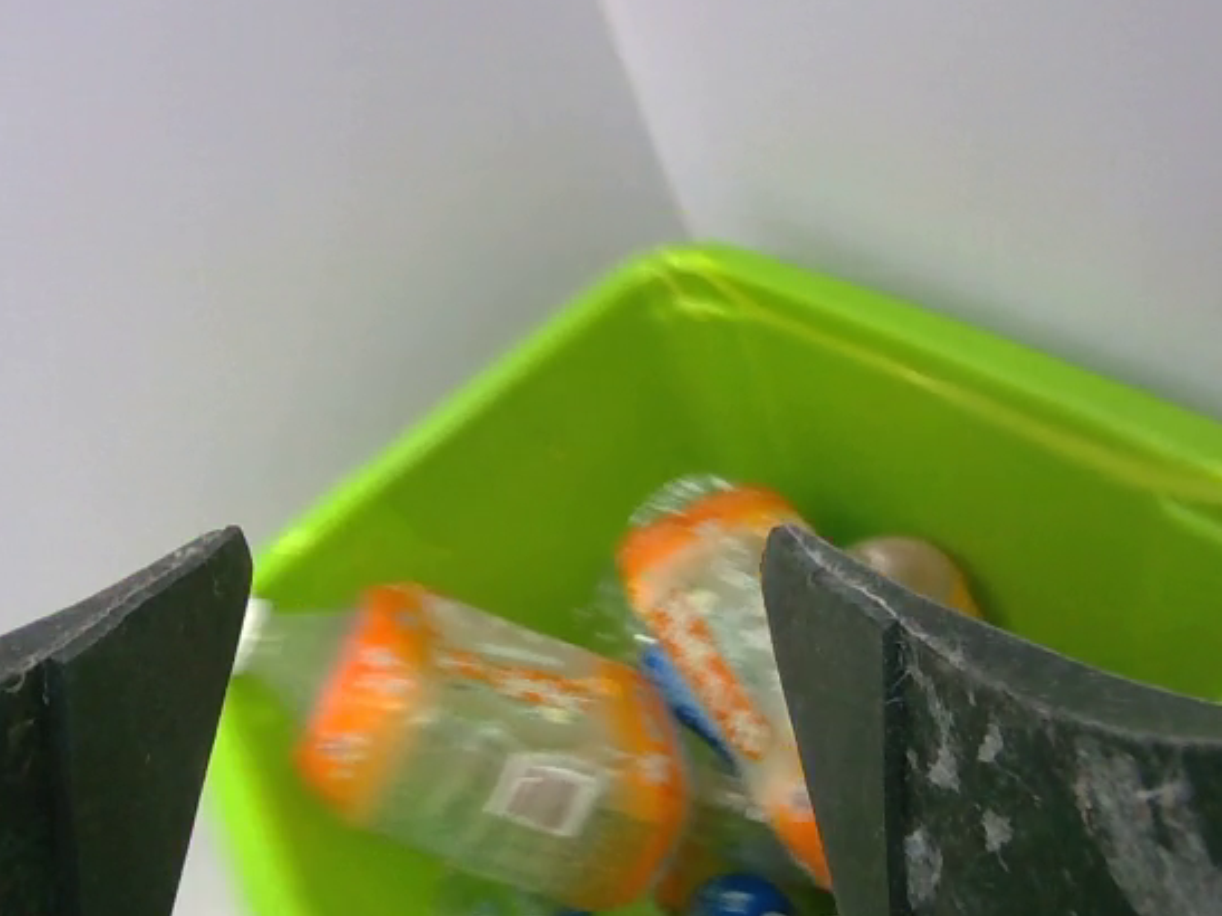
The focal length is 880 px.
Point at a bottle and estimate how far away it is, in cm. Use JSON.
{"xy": [468, 736], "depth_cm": 31.1}
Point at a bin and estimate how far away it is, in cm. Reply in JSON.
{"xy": [1089, 497], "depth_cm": 27.8}
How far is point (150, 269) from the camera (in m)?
0.37
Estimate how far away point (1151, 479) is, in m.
0.25
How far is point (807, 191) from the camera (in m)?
0.36
